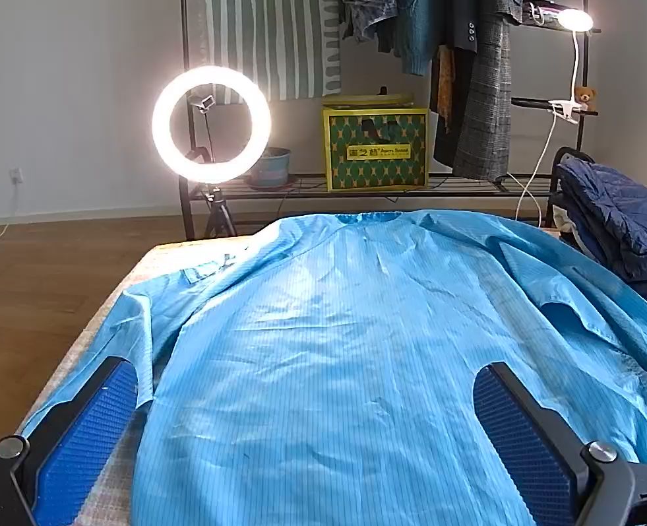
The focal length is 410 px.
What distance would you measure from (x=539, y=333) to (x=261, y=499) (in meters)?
0.404

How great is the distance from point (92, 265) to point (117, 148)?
56.3 cm

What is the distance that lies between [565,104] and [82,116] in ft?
6.476

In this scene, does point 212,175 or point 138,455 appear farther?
point 212,175

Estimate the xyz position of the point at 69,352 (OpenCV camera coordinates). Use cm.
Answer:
(-40.4, 14.8, 54.7)

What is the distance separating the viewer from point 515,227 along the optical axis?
70.5cm

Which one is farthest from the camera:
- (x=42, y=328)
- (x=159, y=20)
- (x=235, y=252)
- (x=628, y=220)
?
(x=159, y=20)

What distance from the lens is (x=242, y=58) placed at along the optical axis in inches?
45.77

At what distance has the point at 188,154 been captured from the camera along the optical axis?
88.7cm

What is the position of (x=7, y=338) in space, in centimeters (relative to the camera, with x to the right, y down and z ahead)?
(-103.1, 26.2, 102.0)

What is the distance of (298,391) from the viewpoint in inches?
17.92

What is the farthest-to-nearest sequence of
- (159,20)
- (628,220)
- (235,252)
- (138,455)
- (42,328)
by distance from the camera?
1. (159,20)
2. (42,328)
3. (235,252)
4. (628,220)
5. (138,455)

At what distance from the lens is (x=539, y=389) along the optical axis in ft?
1.396

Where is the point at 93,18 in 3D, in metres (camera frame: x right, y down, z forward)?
(-0.977, -1.046, 1.301)

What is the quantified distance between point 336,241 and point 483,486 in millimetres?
543

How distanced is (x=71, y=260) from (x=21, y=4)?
50.32 inches

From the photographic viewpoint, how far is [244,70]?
1181mm

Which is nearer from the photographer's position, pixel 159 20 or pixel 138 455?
pixel 138 455

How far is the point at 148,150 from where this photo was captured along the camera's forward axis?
1.644 meters

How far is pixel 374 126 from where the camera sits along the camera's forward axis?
124.7 centimetres

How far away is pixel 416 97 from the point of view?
137.0 cm

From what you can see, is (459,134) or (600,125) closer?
(459,134)

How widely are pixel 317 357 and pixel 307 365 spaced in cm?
1.7
